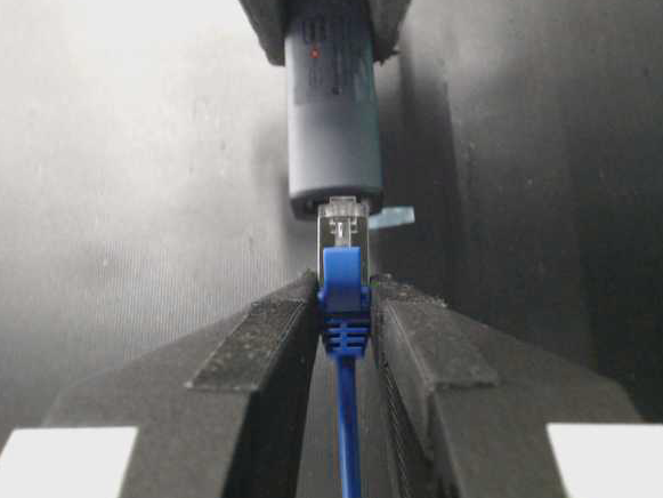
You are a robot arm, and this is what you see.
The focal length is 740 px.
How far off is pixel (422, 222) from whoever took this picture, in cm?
Approximately 23.0 centimeters.
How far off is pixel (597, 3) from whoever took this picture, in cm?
Approximately 25.0 centimeters.
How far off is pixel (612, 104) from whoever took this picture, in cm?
Approximately 23.6 centimeters.
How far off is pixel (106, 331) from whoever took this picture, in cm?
Approximately 23.0 centimeters.
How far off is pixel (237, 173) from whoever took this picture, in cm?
Approximately 24.4 centimeters.
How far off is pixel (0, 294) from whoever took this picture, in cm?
Approximately 23.9 centimeters.
